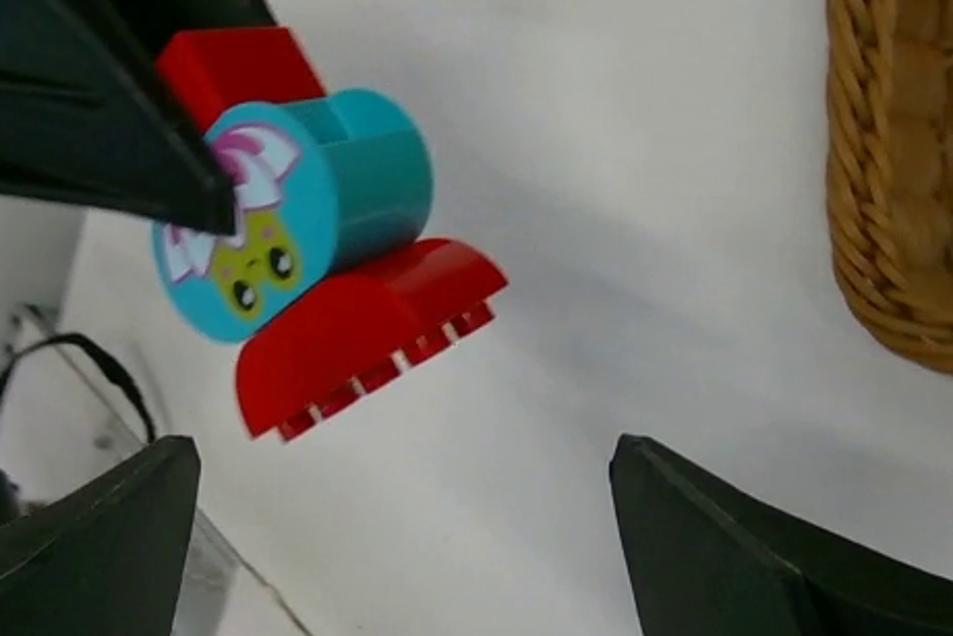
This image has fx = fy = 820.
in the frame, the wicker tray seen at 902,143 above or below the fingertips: above
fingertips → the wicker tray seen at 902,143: 17.0 centimeters
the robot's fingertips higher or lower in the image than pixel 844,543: higher
